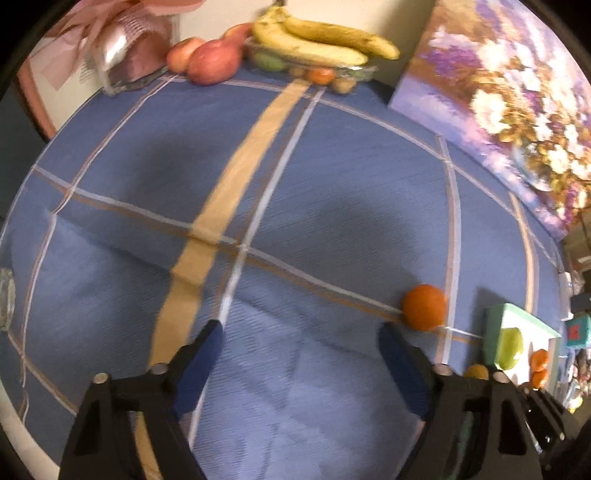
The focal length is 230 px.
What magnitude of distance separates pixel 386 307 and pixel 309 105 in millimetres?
241

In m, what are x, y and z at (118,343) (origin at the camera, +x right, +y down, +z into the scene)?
(-0.137, 0.064, 0.123)

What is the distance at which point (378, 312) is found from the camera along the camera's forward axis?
0.165 meters

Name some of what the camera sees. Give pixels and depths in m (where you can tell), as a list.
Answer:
- held fruit [476,370]: 0.121 m
- orange [424,306]: 0.146 m
- flower painting [509,110]
- pink-ribboned gift [125,44]

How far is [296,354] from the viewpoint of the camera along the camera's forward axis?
14.6 centimetres

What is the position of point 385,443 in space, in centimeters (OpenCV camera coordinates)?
(7.2, 15.3, 13.1)

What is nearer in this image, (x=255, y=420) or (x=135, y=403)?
(x=135, y=403)

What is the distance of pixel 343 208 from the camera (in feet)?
0.616

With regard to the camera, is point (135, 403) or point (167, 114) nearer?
point (135, 403)

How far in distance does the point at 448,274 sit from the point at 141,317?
0.891 feet

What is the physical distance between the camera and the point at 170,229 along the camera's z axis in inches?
6.17

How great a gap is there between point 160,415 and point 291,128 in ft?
0.814

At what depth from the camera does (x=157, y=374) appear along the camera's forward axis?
64 millimetres

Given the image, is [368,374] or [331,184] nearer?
[368,374]

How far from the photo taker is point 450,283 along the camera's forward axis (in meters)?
0.186

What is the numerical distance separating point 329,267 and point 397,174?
0.135 metres

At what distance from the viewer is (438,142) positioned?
259 millimetres

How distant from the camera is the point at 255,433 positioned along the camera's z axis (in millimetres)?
123
